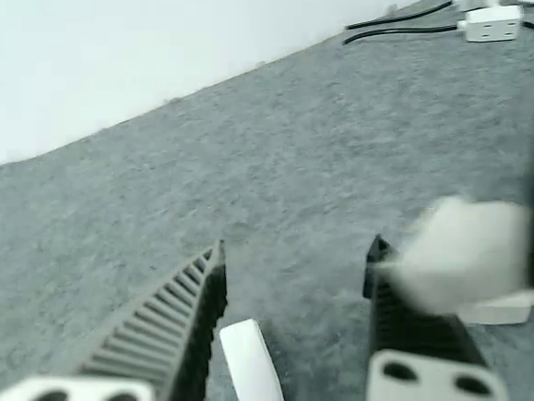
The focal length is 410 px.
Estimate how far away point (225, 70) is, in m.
0.475
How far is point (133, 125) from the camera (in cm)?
44.5
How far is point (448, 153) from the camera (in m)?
0.332
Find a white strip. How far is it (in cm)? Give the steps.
Position in the image: (250, 359)
Edge pixels: (228, 372), (270, 358)
Span in pixels = √((270 − 228)² + (372 − 358)²) = 44 px
Actual span ≈ 2.1 cm
Depth = focal length × actual span ÷ span in pixels = 410 × 2.1 ÷ 44 = 19.6 cm
